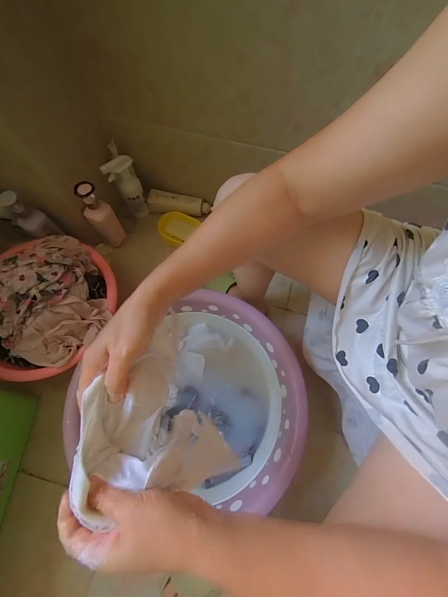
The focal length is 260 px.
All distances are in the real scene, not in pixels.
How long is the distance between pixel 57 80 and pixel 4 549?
110.8 centimetres

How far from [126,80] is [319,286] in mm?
699

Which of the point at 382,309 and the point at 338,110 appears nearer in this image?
the point at 382,309

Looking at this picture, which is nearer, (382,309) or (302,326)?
(382,309)

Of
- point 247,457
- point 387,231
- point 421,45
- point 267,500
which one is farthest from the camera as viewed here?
point 247,457

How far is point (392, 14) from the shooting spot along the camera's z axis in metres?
0.401

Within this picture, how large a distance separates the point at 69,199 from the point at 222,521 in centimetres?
80.6

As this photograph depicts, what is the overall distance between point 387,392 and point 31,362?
0.748 metres

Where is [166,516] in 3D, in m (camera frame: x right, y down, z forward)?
(-0.046, 0.176, 0.207)

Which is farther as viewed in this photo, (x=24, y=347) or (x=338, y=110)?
(x=24, y=347)

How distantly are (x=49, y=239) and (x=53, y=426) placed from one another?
508 mm

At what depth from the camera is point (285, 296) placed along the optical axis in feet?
2.731

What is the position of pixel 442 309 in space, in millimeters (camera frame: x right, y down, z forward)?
(199, 10, 233)

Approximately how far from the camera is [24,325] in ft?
1.915

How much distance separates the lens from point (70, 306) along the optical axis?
61.4 cm

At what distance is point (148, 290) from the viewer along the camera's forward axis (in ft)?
0.870

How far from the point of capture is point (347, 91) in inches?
19.26

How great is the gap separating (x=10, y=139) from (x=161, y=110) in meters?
0.371

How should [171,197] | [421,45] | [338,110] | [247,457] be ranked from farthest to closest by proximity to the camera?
[171,197]
[247,457]
[338,110]
[421,45]

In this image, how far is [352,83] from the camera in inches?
18.69

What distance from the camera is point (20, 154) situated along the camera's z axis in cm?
56.8

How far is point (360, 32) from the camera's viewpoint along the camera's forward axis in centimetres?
42.0

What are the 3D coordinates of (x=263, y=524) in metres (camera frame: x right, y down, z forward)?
(0.034, 0.195, 0.221)
